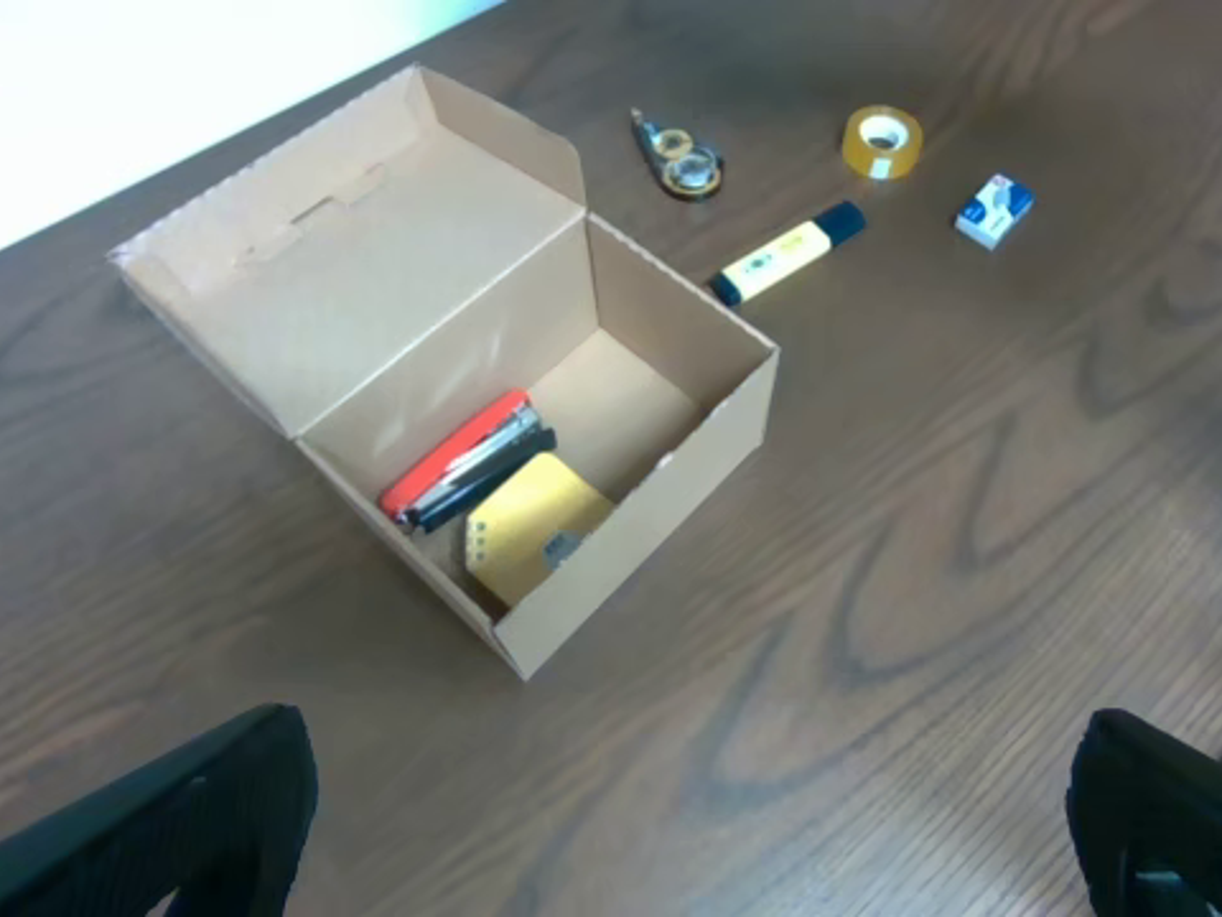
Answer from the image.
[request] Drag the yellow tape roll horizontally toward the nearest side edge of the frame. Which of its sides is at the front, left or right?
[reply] Right.
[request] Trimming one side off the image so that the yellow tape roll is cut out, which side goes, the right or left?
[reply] Right.
